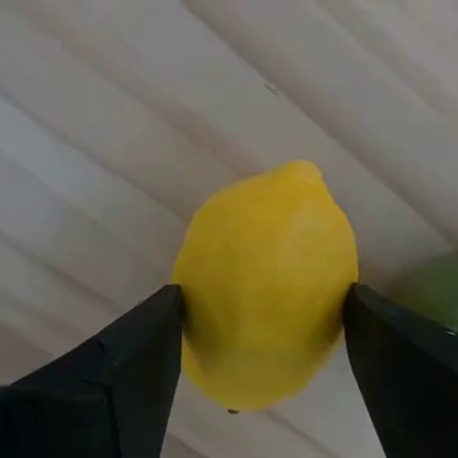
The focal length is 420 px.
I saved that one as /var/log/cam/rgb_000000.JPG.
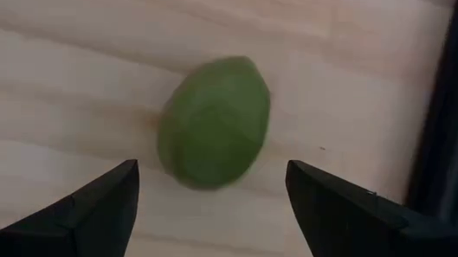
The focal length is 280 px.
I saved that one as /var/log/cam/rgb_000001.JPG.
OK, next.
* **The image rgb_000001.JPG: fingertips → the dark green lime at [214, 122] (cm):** 2
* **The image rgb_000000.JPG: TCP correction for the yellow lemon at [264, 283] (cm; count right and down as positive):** +0, -1
